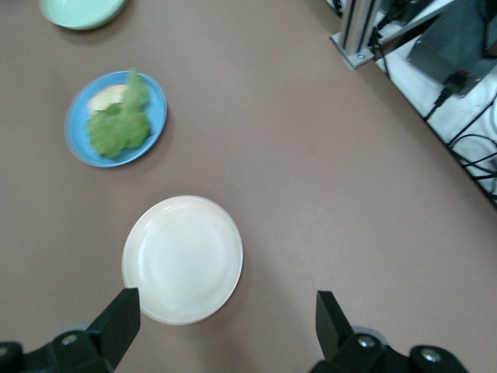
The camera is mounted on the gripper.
I want to know the distance between the gripper fingertips and the plate @ column 183, row 252. [m]
0.351 m
